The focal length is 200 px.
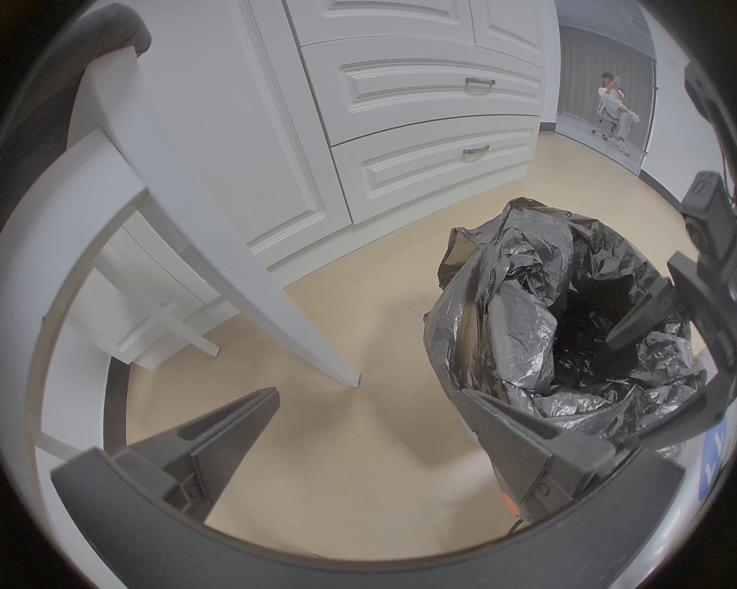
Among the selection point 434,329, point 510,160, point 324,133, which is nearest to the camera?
point 434,329

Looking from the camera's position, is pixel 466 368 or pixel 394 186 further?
pixel 394 186

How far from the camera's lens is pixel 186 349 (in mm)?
444

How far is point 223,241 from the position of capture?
88 mm

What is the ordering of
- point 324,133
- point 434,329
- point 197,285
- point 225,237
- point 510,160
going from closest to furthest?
1. point 225,237
2. point 434,329
3. point 324,133
4. point 197,285
5. point 510,160

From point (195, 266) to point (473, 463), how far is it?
38.1 centimetres

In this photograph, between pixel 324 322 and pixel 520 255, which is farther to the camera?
pixel 324 322

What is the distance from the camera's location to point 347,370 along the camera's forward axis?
0.897 feet

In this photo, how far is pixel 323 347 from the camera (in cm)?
20.0

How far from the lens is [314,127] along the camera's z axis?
0.881ft

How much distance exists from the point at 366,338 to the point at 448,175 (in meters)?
0.468

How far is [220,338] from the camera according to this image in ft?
1.450

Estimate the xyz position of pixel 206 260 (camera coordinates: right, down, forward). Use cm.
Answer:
(-8.0, -1.7, 8.1)

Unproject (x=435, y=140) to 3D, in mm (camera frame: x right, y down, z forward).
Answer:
(157, -359, 374)

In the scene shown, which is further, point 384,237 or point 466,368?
point 384,237

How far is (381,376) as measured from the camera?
12.82 inches

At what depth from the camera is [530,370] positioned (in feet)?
0.248

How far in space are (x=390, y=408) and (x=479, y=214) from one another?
1.858ft

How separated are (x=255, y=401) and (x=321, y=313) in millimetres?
360

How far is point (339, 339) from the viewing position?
383 mm

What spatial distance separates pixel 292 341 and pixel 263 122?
33.2 centimetres

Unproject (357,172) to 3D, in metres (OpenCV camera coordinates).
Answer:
(-0.021, -0.248, 0.364)

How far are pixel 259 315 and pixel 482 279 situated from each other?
14.5cm
